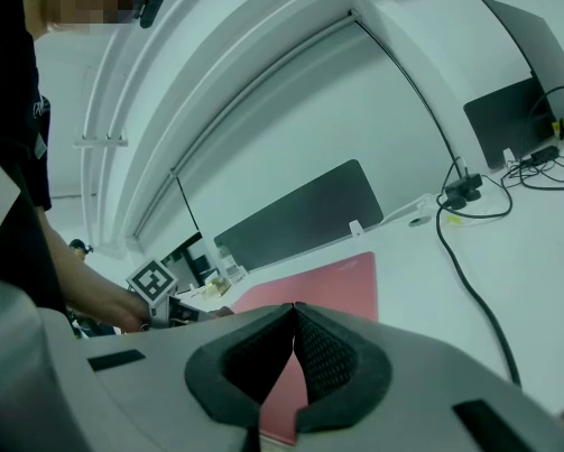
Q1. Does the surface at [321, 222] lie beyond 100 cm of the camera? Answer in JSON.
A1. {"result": false}

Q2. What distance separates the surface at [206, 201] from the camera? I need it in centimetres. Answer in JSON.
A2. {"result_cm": 128.6}

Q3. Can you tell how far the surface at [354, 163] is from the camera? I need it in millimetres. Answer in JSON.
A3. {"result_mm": 512}

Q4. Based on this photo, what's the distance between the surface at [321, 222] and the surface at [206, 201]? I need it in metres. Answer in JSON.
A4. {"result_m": 1.011}

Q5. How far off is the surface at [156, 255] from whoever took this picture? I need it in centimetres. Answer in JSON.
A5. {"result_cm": 205.8}

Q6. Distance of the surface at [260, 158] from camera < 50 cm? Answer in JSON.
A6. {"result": false}

